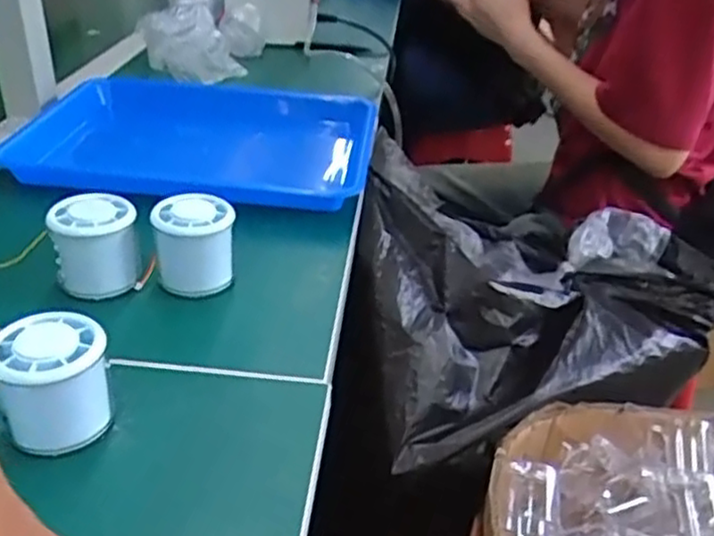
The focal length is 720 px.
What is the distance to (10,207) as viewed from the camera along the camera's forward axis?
0.67m

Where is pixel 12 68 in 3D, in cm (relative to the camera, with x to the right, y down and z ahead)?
(-35.4, -20.6, 75.7)

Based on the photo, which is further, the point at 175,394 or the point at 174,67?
the point at 174,67

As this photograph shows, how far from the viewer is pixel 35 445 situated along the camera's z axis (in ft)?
1.31

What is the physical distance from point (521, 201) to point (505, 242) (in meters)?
0.28

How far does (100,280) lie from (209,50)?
0.48 meters

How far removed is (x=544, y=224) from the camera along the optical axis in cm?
103.0

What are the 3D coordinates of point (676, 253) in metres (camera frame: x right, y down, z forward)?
(0.408, -0.019, 0.893)

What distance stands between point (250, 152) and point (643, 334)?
515 millimetres

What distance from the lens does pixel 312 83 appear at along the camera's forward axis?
1.09m

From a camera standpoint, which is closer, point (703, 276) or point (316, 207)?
point (316, 207)

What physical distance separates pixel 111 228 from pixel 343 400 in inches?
11.40

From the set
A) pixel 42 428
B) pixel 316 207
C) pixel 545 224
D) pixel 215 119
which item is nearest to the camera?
pixel 42 428

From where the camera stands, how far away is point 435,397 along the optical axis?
0.70 metres

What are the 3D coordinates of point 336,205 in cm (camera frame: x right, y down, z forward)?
(-1.8, -5.5, 63.5)

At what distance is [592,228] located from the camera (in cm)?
86.4

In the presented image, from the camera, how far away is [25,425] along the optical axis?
1.315ft

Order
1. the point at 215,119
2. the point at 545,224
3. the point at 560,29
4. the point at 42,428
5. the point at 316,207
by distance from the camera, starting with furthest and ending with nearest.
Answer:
the point at 560,29, the point at 545,224, the point at 215,119, the point at 316,207, the point at 42,428

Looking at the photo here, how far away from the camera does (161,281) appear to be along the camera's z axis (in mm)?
533

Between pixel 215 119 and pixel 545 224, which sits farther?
pixel 545 224

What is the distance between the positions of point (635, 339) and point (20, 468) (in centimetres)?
65.5

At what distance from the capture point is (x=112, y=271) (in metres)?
0.51

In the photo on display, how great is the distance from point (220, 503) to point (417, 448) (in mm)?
323
